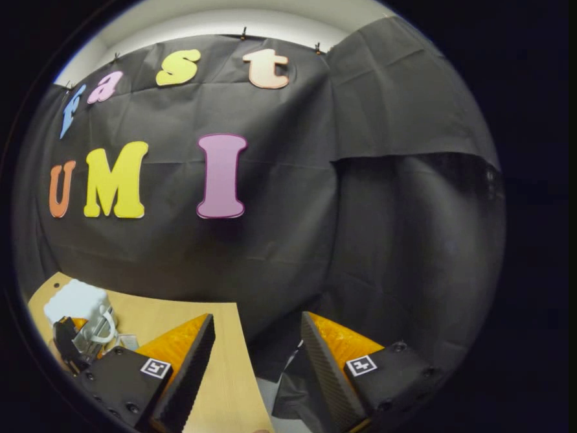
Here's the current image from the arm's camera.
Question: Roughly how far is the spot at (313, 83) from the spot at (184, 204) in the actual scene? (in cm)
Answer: 81.1 cm

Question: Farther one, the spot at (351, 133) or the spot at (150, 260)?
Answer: the spot at (351, 133)

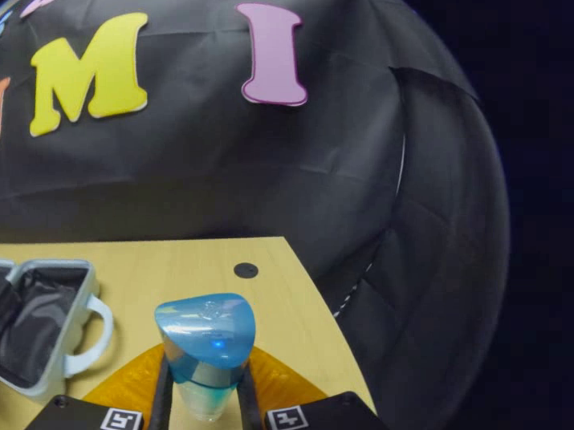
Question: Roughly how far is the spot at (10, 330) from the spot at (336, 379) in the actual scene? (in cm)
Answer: 57.8 cm

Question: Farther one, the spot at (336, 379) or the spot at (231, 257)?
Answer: the spot at (231, 257)

